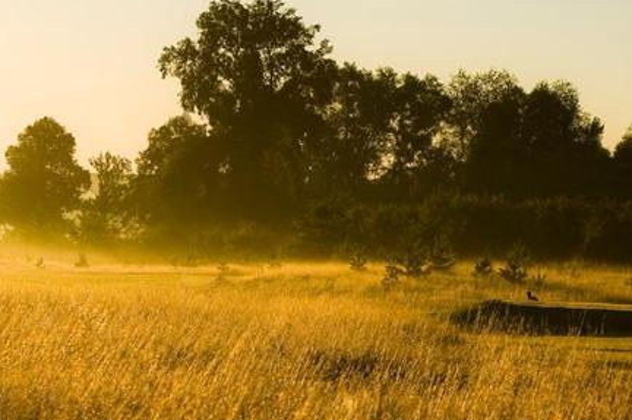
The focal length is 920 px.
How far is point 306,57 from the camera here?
5280cm

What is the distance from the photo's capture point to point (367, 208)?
41780 millimetres

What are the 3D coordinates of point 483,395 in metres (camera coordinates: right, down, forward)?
(1.71, 1.89, 9.23)

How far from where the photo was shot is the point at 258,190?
5070 cm

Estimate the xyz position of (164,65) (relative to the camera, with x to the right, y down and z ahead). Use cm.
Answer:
(-851, -804, 5264)

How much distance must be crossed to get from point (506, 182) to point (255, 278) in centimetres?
3309

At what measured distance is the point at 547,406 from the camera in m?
9.13

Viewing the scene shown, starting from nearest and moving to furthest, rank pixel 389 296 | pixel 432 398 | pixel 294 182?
pixel 432 398 → pixel 389 296 → pixel 294 182

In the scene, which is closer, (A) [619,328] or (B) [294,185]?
(A) [619,328]

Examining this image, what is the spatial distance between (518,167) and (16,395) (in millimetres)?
52685

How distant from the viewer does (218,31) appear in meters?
52.0

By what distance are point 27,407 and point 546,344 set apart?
10.0m

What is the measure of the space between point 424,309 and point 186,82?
116 feet

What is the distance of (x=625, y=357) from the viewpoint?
14.1m

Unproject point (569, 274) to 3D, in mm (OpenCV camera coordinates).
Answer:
(8259, 2118, 29973)

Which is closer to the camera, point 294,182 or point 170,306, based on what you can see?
point 170,306

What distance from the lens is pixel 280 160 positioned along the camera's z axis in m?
49.7

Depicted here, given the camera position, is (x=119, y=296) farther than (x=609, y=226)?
No

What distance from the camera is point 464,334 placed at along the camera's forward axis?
53.8 feet

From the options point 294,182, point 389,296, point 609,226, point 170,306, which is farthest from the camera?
point 294,182

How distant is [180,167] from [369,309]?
33073 mm

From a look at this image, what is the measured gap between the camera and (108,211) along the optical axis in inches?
2020

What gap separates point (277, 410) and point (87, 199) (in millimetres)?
44702
